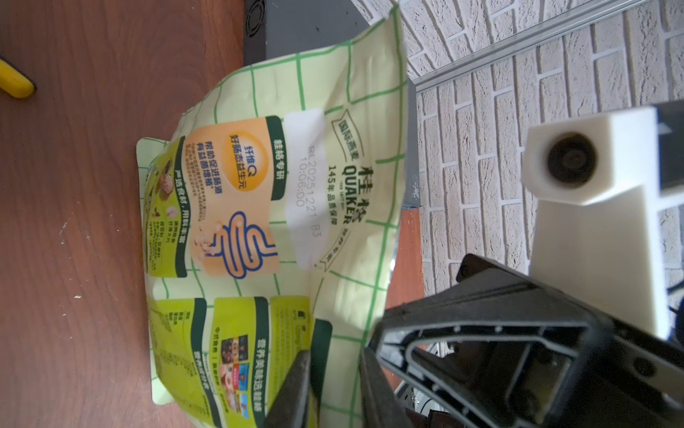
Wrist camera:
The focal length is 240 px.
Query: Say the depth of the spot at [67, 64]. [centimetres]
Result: 16.8 cm
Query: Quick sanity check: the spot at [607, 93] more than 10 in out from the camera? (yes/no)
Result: Yes
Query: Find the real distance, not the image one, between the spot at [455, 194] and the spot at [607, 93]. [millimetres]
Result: 344 mm
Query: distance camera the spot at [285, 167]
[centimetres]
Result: 11.4 cm
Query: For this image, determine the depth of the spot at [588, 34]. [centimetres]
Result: 51.6 cm
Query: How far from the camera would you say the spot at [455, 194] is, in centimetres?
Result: 68.1 cm
